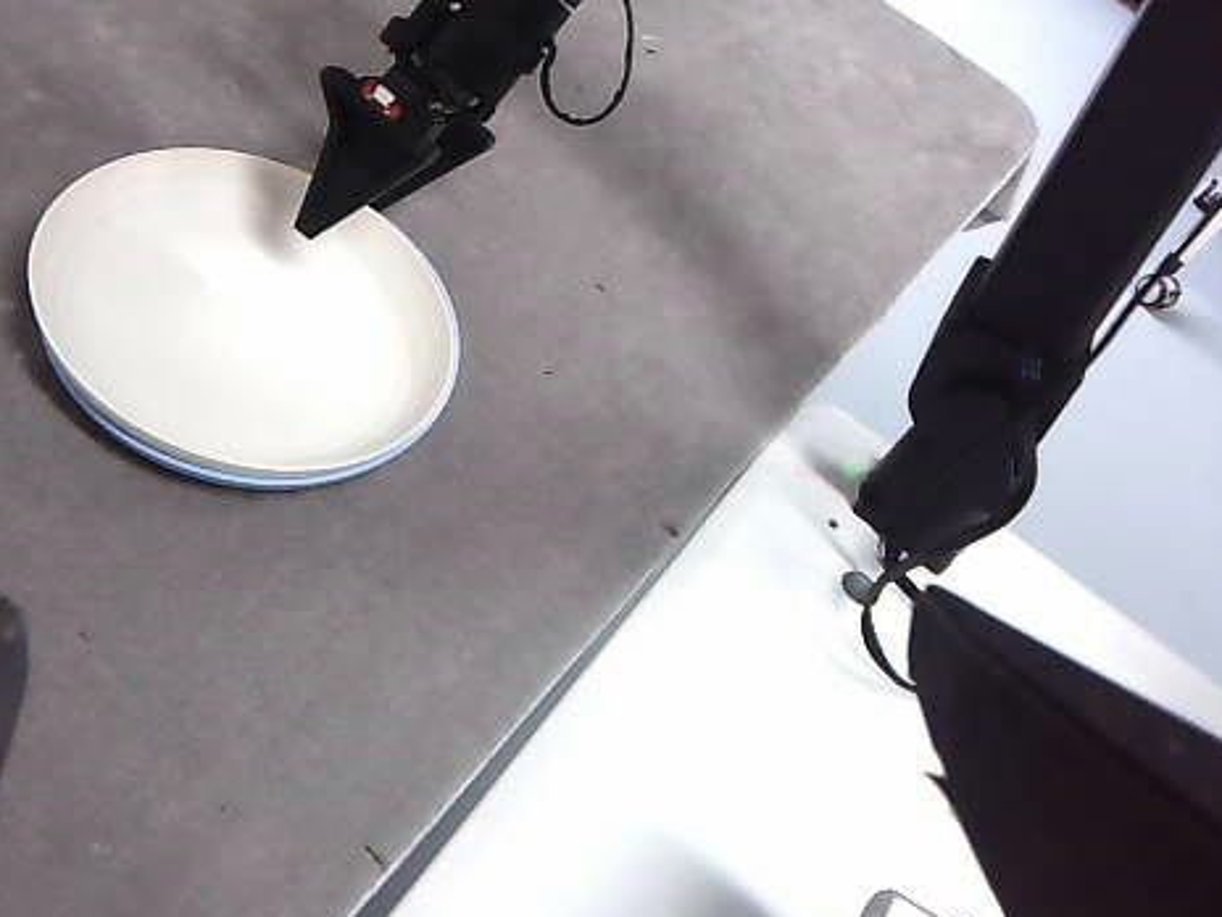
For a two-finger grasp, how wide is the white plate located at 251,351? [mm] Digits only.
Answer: 204
